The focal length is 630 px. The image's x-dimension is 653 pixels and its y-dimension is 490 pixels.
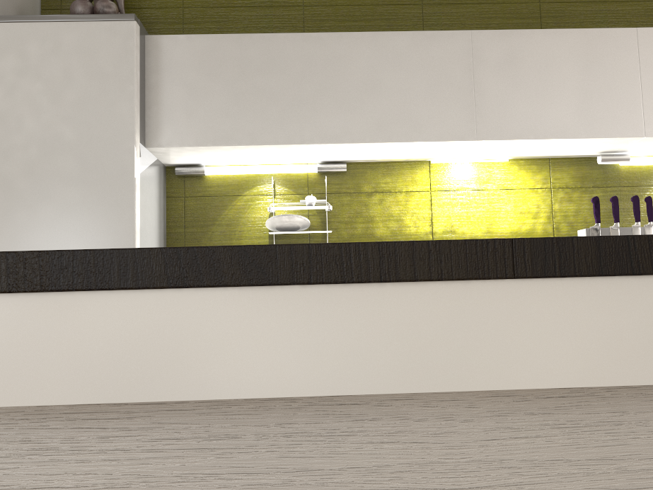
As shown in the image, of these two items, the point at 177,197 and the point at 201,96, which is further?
the point at 177,197

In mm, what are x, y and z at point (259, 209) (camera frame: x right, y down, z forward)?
(-283, -151, 2647)

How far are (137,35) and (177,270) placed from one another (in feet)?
5.60

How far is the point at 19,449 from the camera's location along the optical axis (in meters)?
0.99

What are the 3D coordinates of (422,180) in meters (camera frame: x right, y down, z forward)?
(0.41, -0.28, 2.67)

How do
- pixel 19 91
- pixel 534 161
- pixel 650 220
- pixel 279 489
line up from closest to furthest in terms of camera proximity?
pixel 279 489, pixel 19 91, pixel 650 220, pixel 534 161

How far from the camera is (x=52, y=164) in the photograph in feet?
7.12

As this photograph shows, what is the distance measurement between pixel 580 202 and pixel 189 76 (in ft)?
5.57

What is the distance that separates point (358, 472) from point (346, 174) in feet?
5.90

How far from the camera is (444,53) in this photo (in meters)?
2.38

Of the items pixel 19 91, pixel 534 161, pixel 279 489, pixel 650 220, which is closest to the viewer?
pixel 279 489

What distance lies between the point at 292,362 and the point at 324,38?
1823mm

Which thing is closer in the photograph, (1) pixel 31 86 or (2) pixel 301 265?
(2) pixel 301 265

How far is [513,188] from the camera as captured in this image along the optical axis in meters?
2.68

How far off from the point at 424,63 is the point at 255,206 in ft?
2.93

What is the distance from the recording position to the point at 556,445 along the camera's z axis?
3.30 ft

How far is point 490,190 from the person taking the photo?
8.79 ft

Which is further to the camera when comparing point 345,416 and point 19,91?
point 19,91

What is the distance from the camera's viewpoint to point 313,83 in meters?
2.35

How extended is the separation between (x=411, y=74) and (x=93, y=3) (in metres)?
1.42

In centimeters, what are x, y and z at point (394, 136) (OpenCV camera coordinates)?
(25, -41, 235)

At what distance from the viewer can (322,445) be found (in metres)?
1.00

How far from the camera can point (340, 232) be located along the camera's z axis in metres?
2.65
